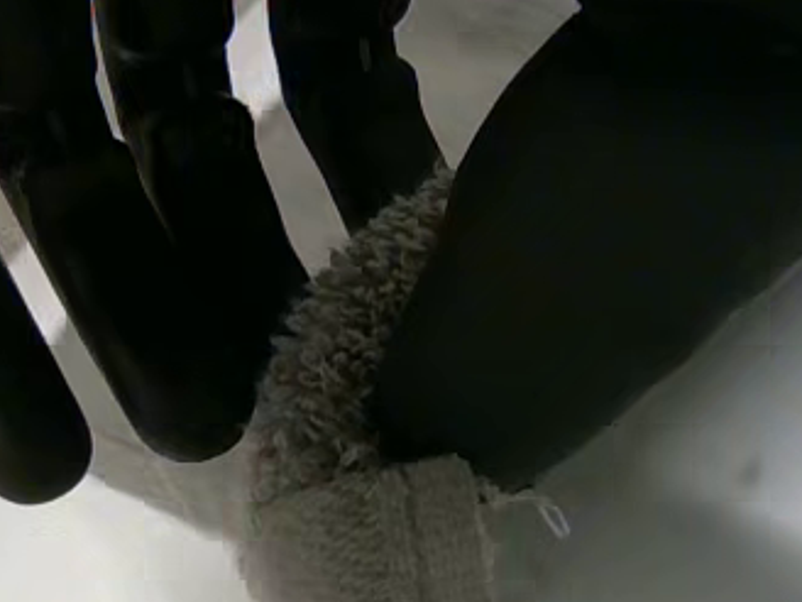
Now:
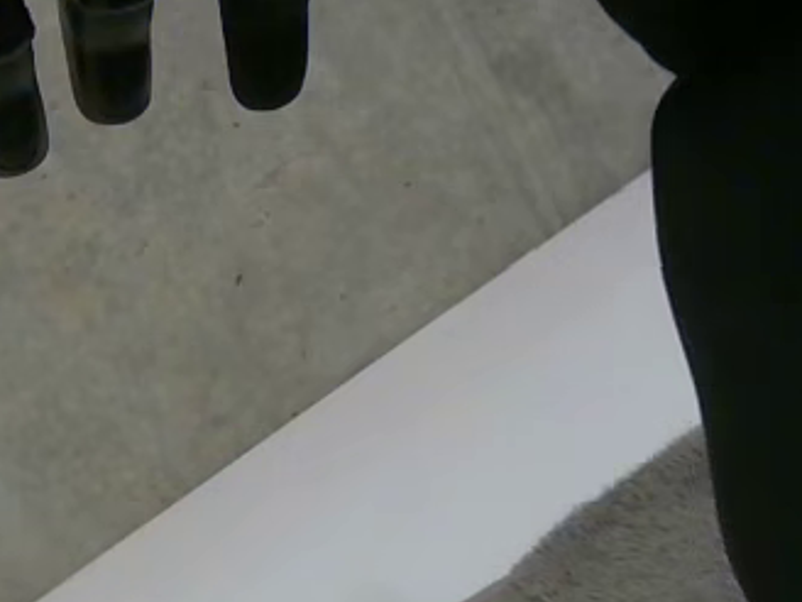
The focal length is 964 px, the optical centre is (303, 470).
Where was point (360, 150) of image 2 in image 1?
out of view
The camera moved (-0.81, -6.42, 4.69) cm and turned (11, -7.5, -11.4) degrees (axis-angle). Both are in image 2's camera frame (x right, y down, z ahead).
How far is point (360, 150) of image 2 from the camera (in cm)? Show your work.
Same point in image 1: out of view, so can't triangulate
Depth by eye ≈ 63.2 cm
